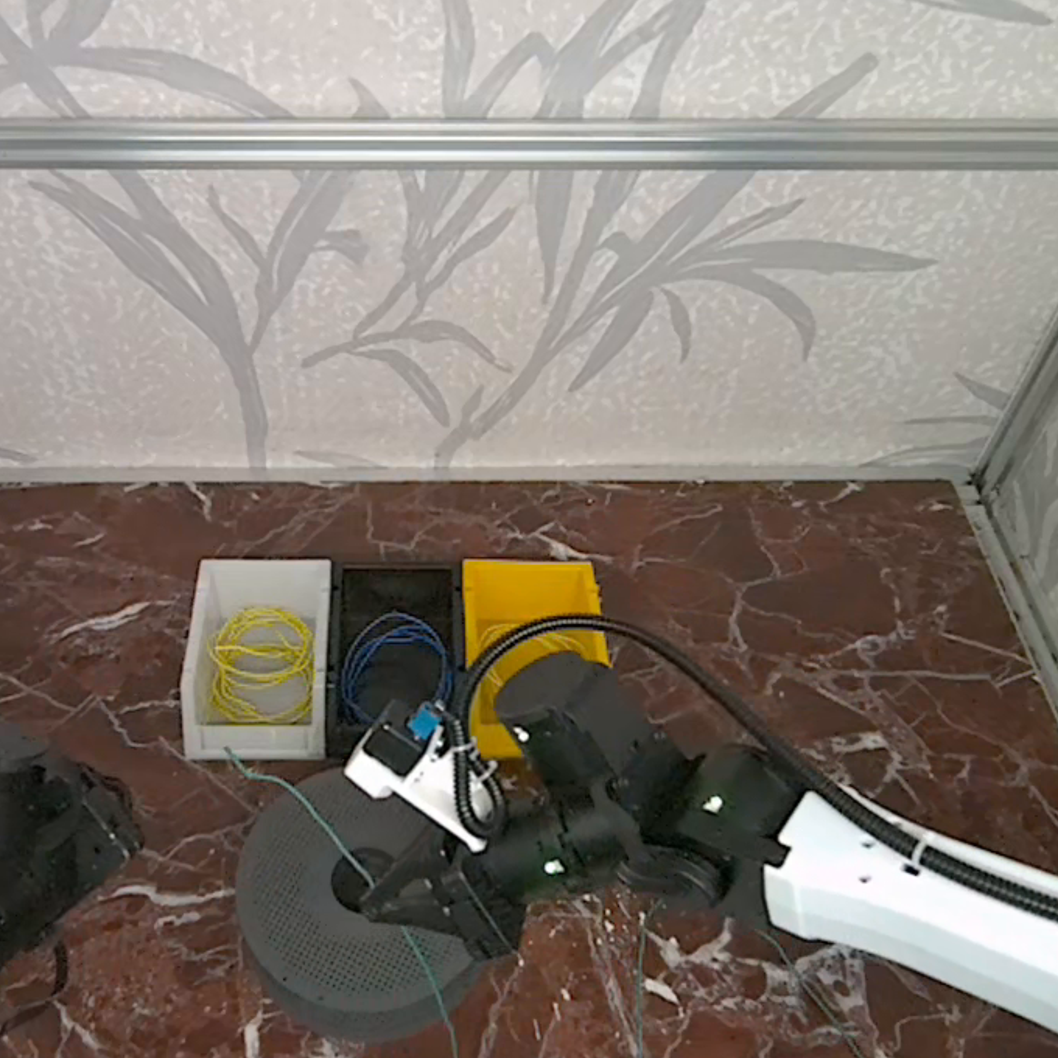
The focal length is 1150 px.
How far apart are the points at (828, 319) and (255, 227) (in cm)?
56.8
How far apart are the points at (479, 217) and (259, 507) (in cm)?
38.0
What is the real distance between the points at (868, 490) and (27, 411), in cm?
90.7
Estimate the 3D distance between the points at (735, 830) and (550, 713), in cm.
10.8
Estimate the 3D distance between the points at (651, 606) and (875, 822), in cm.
60.8
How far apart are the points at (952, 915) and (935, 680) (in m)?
0.646
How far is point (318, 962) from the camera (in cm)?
83.3
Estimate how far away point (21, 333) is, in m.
1.137
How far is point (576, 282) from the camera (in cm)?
110.5
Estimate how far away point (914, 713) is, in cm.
105.1
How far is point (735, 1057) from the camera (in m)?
0.857
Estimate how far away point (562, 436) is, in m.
1.253
